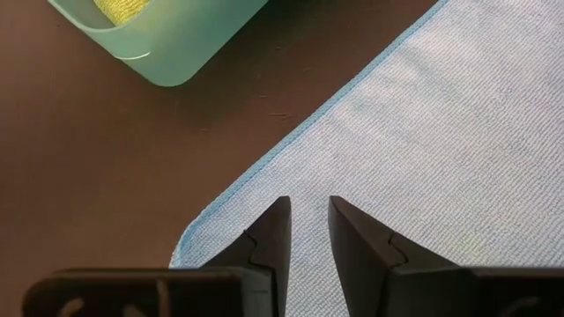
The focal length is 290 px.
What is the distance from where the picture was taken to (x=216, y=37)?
17.5 centimetres

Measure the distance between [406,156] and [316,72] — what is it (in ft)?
0.251

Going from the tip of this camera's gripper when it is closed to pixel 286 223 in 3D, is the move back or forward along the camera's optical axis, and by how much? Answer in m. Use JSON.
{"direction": "back", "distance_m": 0.024}

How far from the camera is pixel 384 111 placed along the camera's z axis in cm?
17.4

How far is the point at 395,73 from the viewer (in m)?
0.180

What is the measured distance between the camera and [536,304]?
3.6cm

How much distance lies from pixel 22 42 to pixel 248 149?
176mm

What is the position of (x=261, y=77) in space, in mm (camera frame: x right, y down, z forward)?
(-15, -55, 184)

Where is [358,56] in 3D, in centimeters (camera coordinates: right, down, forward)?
(4.8, -6.9, 18.6)

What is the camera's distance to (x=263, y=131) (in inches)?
6.90

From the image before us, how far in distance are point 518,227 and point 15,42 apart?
1.100ft

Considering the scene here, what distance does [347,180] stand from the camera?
0.165 metres

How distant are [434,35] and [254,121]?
13.2 cm

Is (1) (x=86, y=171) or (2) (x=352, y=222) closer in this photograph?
(2) (x=352, y=222)

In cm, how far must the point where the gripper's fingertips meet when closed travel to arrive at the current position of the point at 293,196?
5.4

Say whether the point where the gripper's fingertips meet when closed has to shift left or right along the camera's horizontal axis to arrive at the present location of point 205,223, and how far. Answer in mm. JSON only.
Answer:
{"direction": "left", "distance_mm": 55}

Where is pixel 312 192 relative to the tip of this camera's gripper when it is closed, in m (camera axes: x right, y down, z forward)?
(0.006, -0.002, 0.054)

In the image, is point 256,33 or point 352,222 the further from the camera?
point 256,33

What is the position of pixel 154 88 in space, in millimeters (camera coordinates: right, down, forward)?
(-84, -48, 184)

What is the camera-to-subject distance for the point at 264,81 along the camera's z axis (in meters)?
0.184

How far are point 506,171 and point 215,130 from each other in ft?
0.561

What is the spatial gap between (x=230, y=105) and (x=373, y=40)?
0.104m

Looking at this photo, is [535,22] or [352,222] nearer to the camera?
[352,222]

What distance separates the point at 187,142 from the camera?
0.174 m

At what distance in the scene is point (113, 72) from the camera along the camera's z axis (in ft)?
0.614
